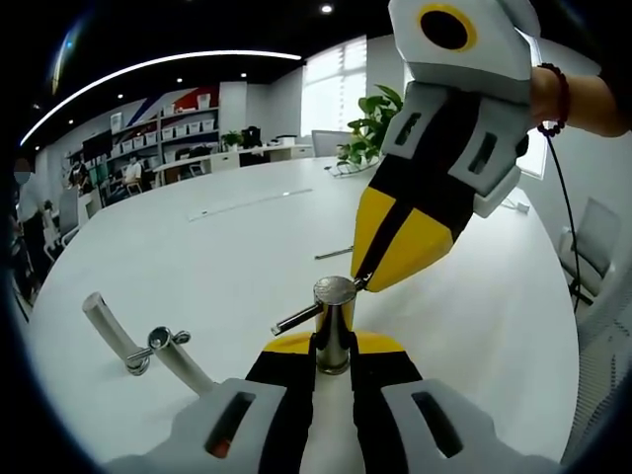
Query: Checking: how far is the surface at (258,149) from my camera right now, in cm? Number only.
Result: 294.7
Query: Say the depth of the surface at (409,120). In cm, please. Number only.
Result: 9.9
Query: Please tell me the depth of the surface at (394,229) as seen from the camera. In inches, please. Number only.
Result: 3.9
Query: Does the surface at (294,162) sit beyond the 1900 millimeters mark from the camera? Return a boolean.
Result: False
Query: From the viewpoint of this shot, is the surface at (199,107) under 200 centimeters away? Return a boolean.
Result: False
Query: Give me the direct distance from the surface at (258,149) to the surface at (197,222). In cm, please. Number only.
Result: 310.1
